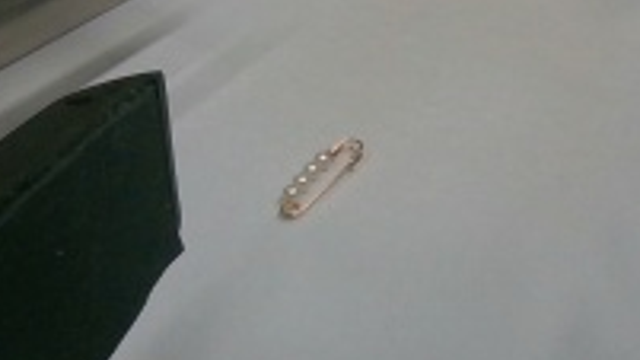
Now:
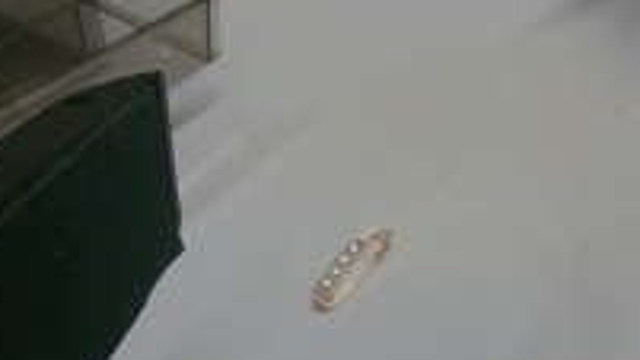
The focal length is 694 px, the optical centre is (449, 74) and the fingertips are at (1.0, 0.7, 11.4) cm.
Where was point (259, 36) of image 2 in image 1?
out of view
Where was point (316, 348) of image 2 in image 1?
[283, 257]
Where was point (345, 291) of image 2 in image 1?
[313, 199]
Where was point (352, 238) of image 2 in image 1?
[322, 149]
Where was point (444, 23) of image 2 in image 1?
out of view
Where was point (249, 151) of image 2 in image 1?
[216, 70]
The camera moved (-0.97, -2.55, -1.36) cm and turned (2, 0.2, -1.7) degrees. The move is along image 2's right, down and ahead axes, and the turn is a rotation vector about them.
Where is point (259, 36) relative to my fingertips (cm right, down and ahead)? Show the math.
In image 1: out of view, so can't triangulate
Depth ~ 34.6 cm
Right of the camera = (x - centre x) * depth / focal length = (259 - 449) * 34.6 / 694 = -9.5 cm
Down from the camera = (y - centre y) * depth / focal length = (36 - 74) * 34.6 / 694 = -1.9 cm
Offset = (right, down, depth) - fingertips = (-9.5, -1.9, 34.6) - (1.0, 0.7, 11.4) = (-10.5, -2.6, 23.2) cm
Is that point where the fingertips would close? no
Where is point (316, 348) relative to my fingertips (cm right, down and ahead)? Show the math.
In image 1: (283, 257)
Lens distortion: small
Corrected for the turn = (283, 257) rotated by (-2, -0.2, 1.7) degrees = (273, 278)
Disparity in y = 278 - 348 = -70 px
Pixels from centre = 278 - 74 = 204 px
Depth = (focal length * move down - pixels from centre * move ahead) / disparity = (694 * (-2.55) - 204 * (-1.36)) / (-70) = (-1769.7 - (-277.44)) / (-70) = -1492.26 / (-70) = 21.3 cm
Right of the camera = (x - centre x) * depth / focal length = (316 - 449) * 21.3 / 694 = -4.1 cm
Down from the camera = (y - centre y) * depth / focal length = (348 - 74) * 21.3 / 694 = 8.4 cm
Offset = (right, down, depth) - fingertips = (-4.1, 8.4, 21.3) - (1.0, 0.7, 11.4) = (-5.1, 7.7, 9.9) cm
Is that point where the fingertips would close? no
